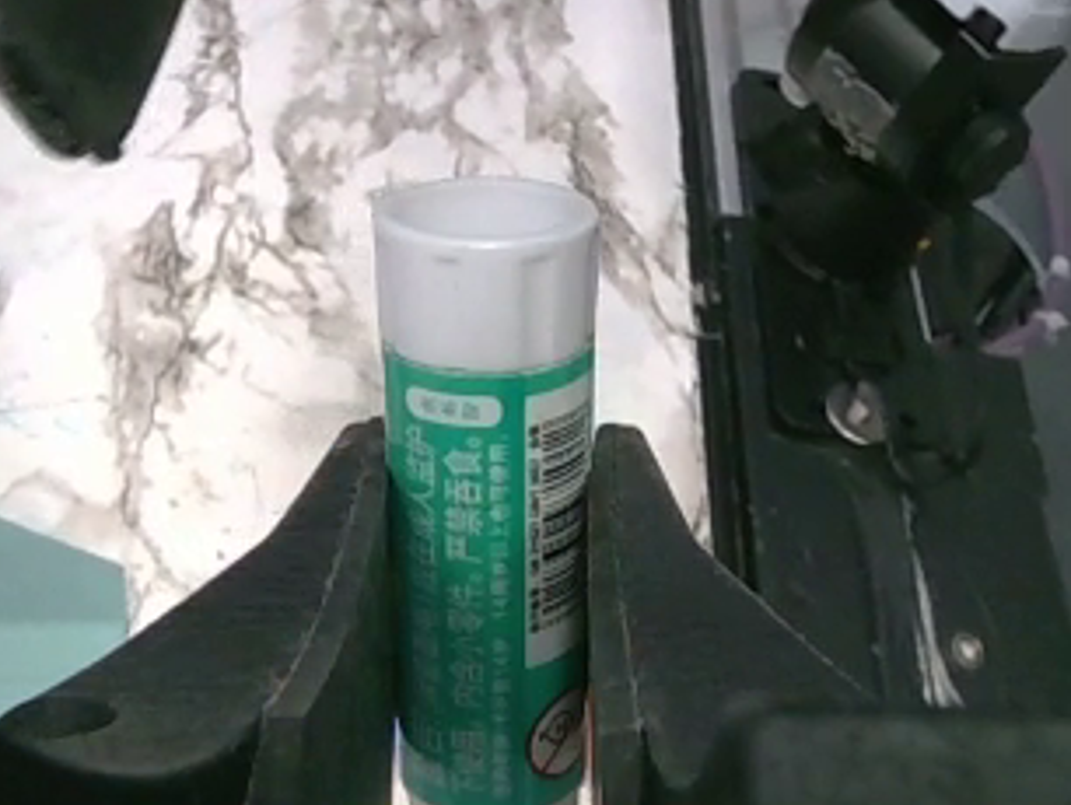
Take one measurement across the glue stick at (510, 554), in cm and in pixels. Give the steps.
Real size ≈ 1.5 cm
Edges: (393, 554), (586, 554)
Apparent size = 586 - 393 = 193 px
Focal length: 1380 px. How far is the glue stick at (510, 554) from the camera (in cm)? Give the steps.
Distance from the camera = focal length * real size / apparent size = 1380 * 1.5 / 193 = 10.7 cm
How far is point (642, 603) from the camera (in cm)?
9.4
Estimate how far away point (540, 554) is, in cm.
10.4
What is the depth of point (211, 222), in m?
0.516
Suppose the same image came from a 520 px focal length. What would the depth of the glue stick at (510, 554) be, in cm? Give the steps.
Distance from the camera = focal length * real size / apparent size = 520 * 1.5 / 193 = 4.0 cm
